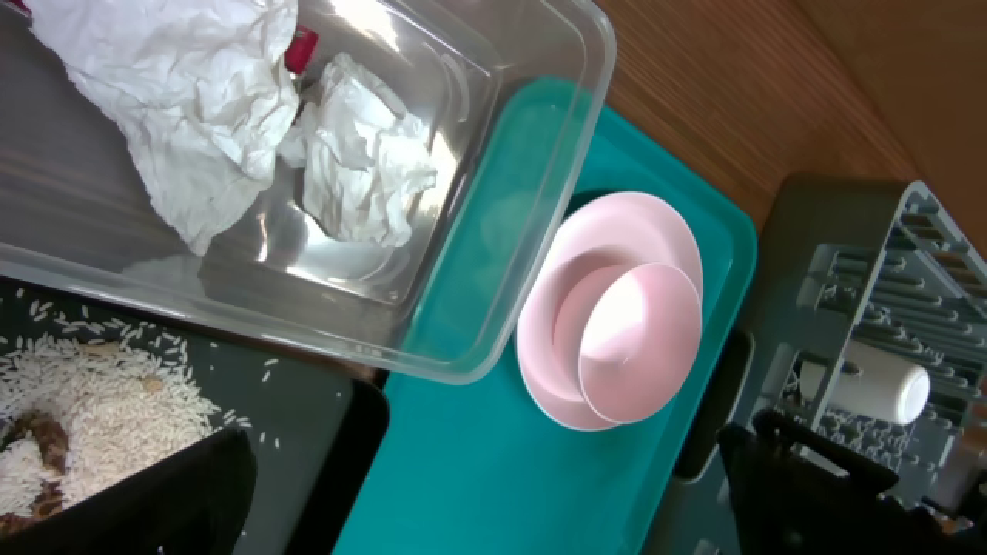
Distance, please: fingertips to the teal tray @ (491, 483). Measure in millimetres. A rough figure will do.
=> 309 millimetres
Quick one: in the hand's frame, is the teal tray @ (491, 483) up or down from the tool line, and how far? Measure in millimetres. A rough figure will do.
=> down by 234 millimetres
